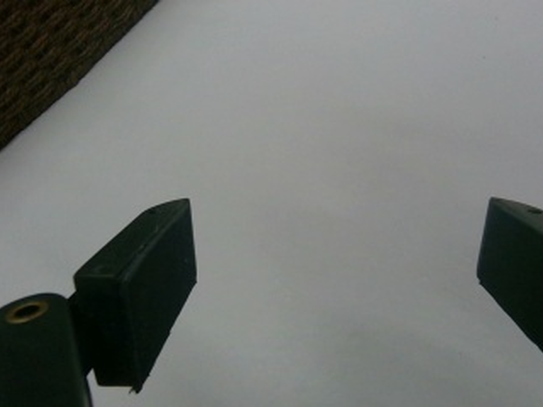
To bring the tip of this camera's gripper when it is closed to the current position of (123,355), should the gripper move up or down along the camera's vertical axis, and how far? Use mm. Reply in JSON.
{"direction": "down", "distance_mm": 20}

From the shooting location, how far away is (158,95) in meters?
0.308

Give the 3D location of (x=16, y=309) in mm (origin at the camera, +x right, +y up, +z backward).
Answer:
(-45, -19, -68)

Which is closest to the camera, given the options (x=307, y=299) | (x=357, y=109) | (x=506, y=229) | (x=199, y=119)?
(x=506, y=229)

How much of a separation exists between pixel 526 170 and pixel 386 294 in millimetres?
102

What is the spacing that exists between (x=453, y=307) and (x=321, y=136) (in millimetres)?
129

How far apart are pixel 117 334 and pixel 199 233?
16.2 cm

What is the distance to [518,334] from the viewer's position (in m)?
0.153

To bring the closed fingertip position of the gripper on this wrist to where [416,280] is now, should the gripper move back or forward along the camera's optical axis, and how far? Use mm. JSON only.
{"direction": "forward", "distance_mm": 67}

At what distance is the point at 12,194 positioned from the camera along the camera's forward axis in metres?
0.302

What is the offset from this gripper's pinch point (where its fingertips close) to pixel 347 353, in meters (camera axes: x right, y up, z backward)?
(0.018, -0.063, -0.061)

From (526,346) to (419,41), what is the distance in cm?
20.5

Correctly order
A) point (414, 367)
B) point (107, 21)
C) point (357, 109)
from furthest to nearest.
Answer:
point (107, 21)
point (357, 109)
point (414, 367)

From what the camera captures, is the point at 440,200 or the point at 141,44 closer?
the point at 440,200

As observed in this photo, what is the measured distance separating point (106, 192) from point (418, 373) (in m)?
0.231

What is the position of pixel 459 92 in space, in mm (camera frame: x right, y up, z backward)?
(118, 70, -223)

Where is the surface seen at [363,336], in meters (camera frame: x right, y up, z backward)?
(0.044, -0.064, -0.173)

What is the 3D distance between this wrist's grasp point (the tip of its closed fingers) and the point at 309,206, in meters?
0.105

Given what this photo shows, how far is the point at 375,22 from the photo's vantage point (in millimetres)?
276

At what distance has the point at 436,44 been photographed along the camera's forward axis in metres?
0.247

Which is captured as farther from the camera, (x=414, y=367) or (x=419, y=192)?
(x=419, y=192)

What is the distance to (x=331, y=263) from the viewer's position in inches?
7.70

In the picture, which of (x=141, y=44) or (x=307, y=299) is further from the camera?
(x=141, y=44)

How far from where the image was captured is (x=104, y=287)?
0.222ft

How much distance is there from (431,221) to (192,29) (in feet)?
0.902

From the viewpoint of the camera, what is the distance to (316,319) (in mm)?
184

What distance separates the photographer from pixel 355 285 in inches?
7.32
